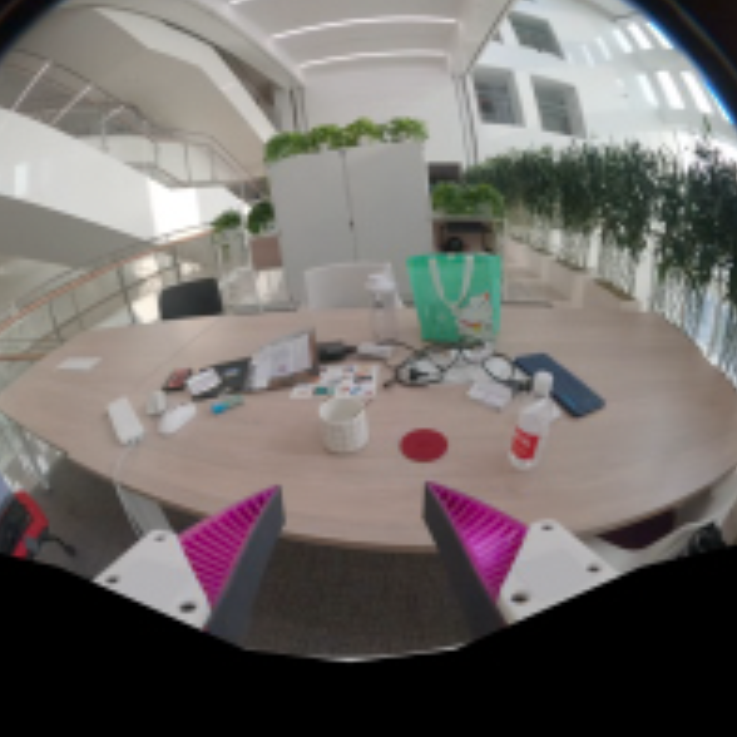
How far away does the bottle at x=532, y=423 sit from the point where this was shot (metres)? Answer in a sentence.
Judging by eye, the bottle at x=532, y=423 is 0.467m from the camera.
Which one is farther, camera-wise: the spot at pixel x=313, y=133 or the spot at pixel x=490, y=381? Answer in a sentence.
Comparing the spot at pixel x=490, y=381 and the spot at pixel x=313, y=133, the more distant object is the spot at pixel x=313, y=133.
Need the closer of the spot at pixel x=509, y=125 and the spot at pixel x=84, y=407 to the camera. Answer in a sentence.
Checking the spot at pixel x=509, y=125 against the spot at pixel x=84, y=407, the one with less depth is the spot at pixel x=84, y=407.
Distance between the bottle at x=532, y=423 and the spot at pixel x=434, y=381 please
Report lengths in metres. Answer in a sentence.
From the bottle at x=532, y=423 to the spot at pixel x=434, y=381 it is 0.334m.
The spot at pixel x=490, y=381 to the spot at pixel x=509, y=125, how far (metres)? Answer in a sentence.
In the real scene, the spot at pixel x=490, y=381 and the spot at pixel x=509, y=125 are separated by 6.801m, point to point.
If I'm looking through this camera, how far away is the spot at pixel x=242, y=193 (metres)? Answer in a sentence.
The camera's distance to the spot at pixel x=242, y=193 comes out to 5.405m.
